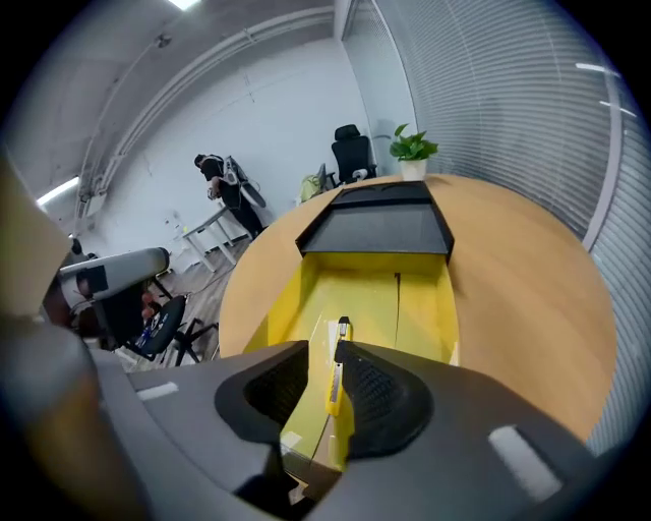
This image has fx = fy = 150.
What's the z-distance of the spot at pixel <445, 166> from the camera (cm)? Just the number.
69.6
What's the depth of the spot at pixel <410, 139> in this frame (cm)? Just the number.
42.7
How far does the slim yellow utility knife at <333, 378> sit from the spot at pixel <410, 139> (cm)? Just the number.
69.7
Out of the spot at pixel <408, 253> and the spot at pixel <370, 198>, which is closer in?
spot at pixel <408, 253>
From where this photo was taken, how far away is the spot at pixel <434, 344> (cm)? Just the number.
13.2
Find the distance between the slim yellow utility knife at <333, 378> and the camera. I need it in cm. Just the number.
13.2
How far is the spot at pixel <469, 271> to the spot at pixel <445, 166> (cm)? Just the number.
92.4
